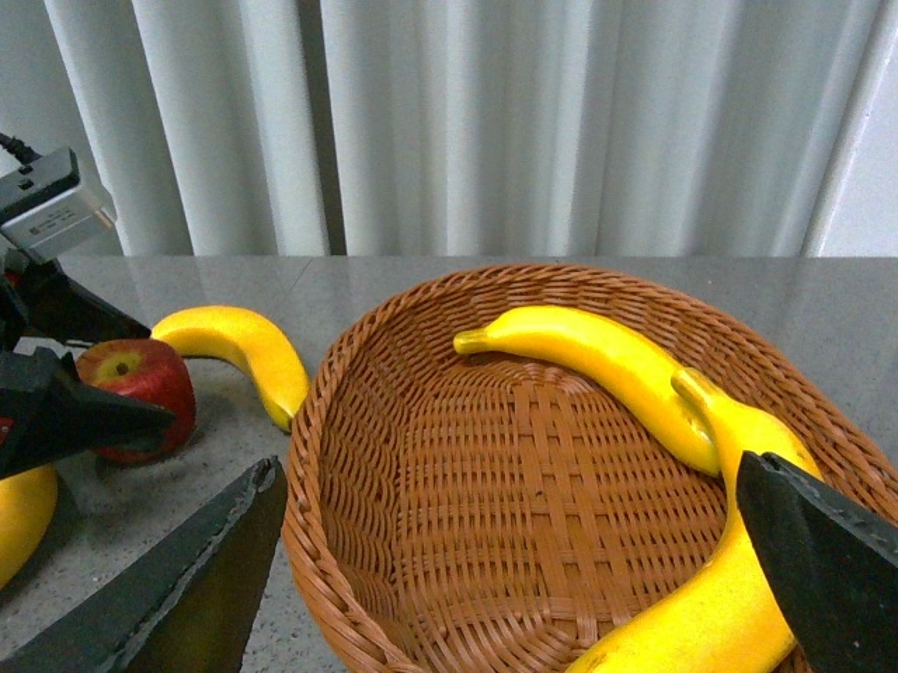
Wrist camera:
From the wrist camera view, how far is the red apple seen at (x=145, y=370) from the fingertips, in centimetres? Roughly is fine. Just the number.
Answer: 28
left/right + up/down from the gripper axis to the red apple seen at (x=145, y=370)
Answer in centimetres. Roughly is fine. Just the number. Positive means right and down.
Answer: -18, 10
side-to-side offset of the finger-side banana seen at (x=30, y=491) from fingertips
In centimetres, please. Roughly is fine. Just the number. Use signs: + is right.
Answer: -21
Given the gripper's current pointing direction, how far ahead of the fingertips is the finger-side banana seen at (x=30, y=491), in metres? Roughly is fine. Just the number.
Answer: 0.12
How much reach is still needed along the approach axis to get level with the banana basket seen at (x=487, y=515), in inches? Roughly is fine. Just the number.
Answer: 5
